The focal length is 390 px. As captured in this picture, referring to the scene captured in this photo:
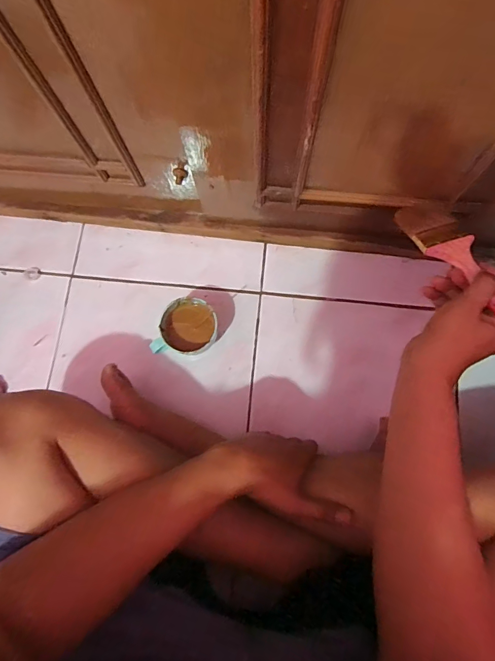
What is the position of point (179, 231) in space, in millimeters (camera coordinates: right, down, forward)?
(-111, -164, 641)

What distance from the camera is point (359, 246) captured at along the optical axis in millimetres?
591

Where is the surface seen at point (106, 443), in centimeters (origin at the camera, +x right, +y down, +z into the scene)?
(-15.4, 12.4, 43.9)

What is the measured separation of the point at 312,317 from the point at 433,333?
0.791 ft

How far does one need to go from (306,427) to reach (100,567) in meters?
0.315

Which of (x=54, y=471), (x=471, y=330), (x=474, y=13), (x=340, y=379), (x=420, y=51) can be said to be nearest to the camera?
(x=474, y=13)

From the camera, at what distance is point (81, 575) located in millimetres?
338

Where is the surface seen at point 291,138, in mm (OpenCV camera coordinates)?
(46, -198, 394)

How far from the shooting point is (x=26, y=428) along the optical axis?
408 mm

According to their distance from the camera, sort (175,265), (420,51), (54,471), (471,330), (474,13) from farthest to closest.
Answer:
(175,265) > (54,471) > (471,330) > (420,51) > (474,13)

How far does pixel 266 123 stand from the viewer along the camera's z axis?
1.188ft

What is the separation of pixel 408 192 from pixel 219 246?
0.990ft

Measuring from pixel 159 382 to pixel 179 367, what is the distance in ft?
0.118

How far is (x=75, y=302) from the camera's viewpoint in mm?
622

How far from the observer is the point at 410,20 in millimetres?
262

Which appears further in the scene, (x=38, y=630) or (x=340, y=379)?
(x=340, y=379)

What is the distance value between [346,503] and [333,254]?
363 millimetres

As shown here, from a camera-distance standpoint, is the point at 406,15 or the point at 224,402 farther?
the point at 224,402

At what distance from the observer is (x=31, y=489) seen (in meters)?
0.391

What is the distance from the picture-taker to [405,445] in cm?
36.8

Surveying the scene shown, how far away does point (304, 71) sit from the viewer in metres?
0.308

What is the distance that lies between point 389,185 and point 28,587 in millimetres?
526

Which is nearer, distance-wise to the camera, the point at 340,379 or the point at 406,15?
the point at 406,15
